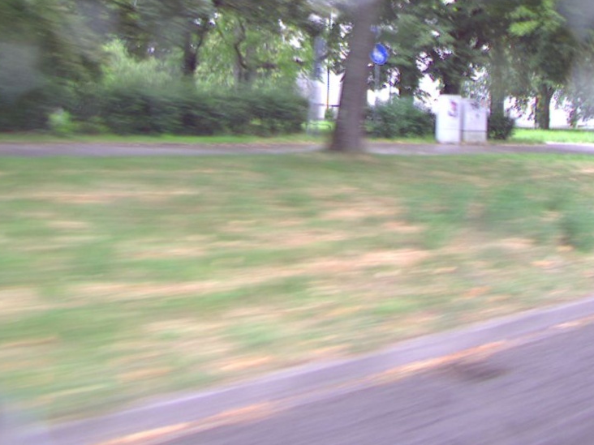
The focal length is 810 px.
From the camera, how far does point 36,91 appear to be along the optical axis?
17.8 m

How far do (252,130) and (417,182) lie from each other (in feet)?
37.9

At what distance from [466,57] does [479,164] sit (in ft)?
43.9

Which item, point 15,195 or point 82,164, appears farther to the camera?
point 82,164

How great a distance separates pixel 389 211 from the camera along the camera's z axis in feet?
30.0

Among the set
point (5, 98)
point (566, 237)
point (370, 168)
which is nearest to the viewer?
point (566, 237)

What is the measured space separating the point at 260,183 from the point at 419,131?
674 inches

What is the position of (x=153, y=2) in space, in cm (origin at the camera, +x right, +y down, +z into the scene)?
(-371, -548, 2025)

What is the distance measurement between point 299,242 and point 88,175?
276cm

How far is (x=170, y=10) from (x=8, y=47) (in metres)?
5.25

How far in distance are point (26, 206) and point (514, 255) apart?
4679 millimetres

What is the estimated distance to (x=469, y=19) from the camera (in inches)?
1095

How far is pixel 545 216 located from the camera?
936 centimetres

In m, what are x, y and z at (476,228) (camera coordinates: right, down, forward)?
(1.96, 0.05, 9.07)

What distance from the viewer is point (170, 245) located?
22.2ft

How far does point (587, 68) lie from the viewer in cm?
3180

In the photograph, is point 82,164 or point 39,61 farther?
point 39,61

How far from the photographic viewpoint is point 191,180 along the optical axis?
30.2ft

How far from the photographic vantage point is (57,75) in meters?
20.1

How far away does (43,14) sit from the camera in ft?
64.0

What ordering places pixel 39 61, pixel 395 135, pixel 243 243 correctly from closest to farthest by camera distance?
pixel 243 243 → pixel 39 61 → pixel 395 135

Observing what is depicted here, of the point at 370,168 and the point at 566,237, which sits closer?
the point at 566,237

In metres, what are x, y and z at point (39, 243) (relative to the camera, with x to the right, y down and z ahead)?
(-2.03, 0.16, 6.27)
